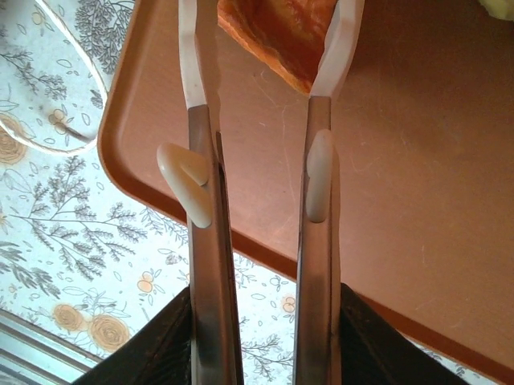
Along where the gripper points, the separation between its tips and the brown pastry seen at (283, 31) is 8.5 cm.
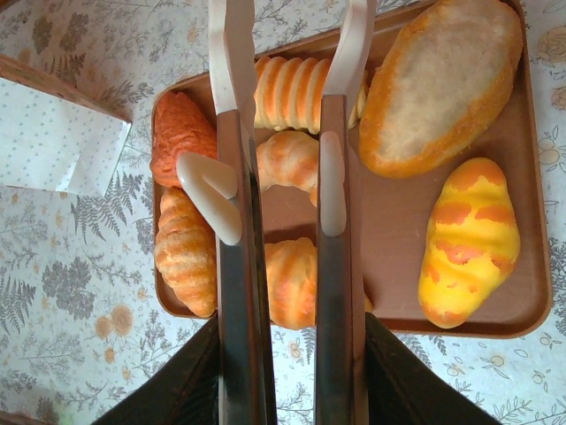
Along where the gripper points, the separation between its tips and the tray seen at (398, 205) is 19.4 cm.
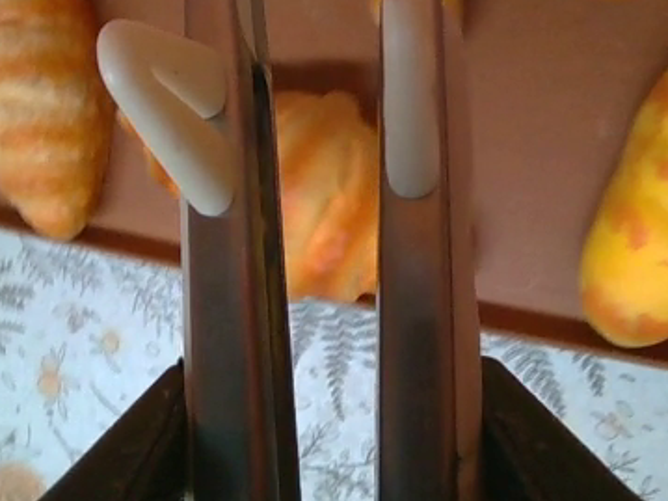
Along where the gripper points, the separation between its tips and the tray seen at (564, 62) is 18.0 cm.
